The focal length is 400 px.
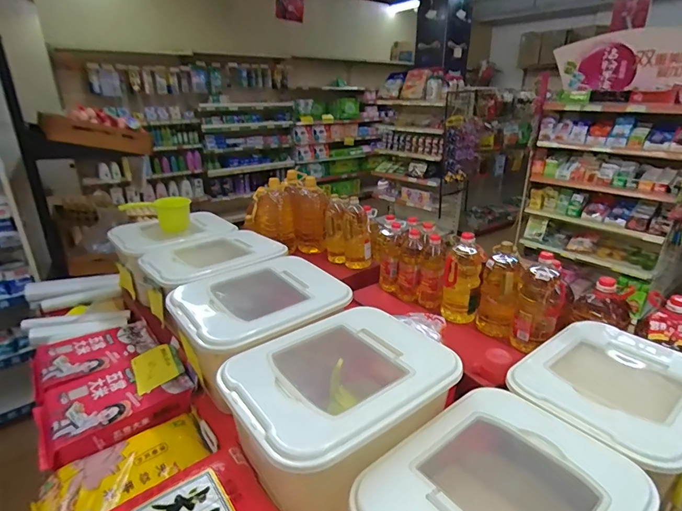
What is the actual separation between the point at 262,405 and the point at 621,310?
3.709ft

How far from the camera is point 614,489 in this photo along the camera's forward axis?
2.117 ft

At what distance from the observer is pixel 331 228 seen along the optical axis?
67.61 inches

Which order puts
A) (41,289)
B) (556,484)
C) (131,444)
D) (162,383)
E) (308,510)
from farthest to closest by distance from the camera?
(41,289) > (162,383) > (131,444) > (308,510) > (556,484)

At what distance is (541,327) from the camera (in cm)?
112.7

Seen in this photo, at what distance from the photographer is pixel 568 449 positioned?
720 mm

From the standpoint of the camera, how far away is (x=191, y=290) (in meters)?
1.129

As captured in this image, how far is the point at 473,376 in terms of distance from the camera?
106.1 cm

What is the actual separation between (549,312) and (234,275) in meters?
0.925

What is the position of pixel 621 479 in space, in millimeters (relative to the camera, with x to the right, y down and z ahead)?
(463, 370, 658)

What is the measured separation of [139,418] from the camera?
41.36 inches

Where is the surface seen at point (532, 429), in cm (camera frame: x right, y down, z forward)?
(36.7, 33.3, 76.4)

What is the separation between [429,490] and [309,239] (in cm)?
135.1

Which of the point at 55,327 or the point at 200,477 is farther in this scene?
the point at 55,327

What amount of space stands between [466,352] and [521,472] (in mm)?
408

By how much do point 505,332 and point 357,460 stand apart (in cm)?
62.8

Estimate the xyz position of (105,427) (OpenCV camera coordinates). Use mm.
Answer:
(-594, 433, 1006)

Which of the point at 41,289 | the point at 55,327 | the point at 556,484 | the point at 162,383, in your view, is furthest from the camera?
the point at 41,289

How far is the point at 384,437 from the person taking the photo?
2.778 feet

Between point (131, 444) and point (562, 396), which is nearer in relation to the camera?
point (562, 396)

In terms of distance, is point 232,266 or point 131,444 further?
point 232,266

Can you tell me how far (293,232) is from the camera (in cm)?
180.1

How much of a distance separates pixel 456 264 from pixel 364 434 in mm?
716
